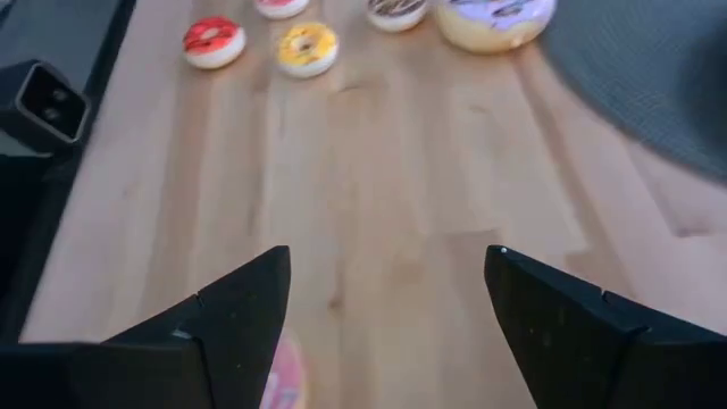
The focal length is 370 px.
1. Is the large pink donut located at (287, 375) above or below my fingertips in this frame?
The large pink donut located at (287, 375) appears below the fingertips in the frame.
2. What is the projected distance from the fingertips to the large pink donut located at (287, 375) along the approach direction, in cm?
4.4 cm.
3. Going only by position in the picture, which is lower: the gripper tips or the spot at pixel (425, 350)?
The spot at pixel (425, 350) is lower in the picture.
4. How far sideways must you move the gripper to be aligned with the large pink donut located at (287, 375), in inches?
About 1.8 in to the left.
